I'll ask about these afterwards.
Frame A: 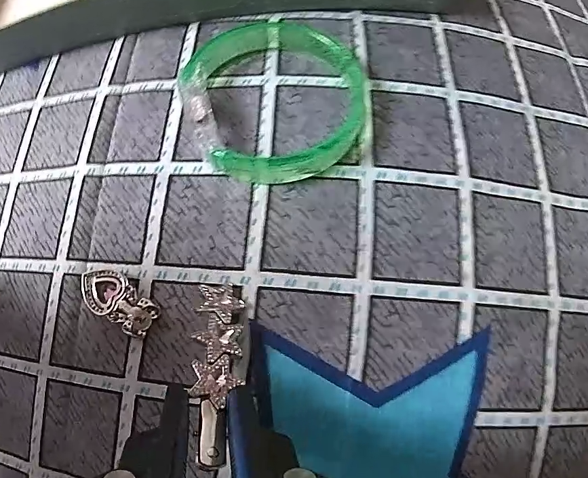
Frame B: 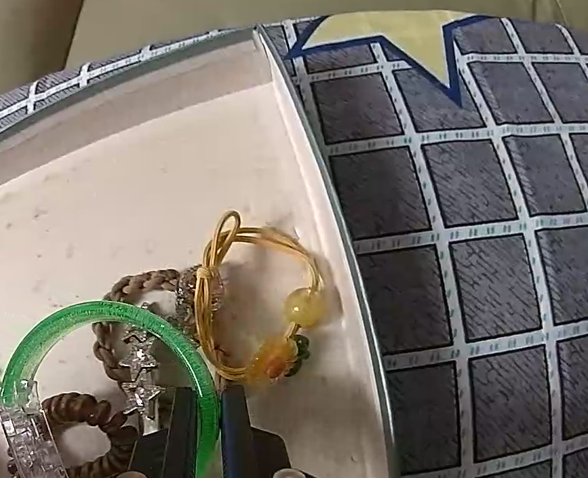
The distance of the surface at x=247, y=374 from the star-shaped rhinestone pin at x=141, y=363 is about 39 millimeters.
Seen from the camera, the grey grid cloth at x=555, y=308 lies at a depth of 139 millimeters.
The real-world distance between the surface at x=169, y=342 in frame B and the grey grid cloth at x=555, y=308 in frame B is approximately 144 millimeters.
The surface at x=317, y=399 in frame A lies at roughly 133 millimeters from the camera.
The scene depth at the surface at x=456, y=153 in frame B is 165 millimeters.
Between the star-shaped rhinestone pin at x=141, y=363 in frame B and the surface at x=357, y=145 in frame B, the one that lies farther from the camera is the surface at x=357, y=145 in frame B.
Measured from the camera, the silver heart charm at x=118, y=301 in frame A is 143 millimeters away.
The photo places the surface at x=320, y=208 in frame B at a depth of 157 millimeters.
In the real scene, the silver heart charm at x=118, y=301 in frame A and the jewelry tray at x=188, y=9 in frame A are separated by 140 millimeters, point to point.
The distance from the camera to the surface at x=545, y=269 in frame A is 144 millimeters.
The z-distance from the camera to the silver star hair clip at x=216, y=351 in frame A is 136 millimeters.
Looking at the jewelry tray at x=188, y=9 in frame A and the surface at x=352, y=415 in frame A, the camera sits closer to the surface at x=352, y=415 in frame A.
